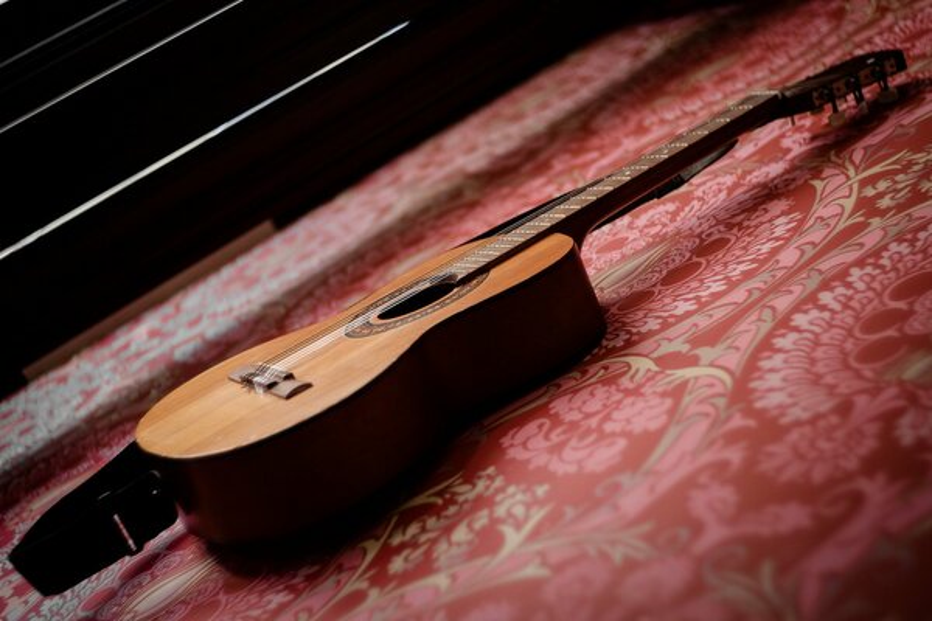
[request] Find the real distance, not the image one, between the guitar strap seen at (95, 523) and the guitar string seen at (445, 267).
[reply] 41.6cm
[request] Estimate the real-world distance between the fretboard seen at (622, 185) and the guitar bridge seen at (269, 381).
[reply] 41.0cm
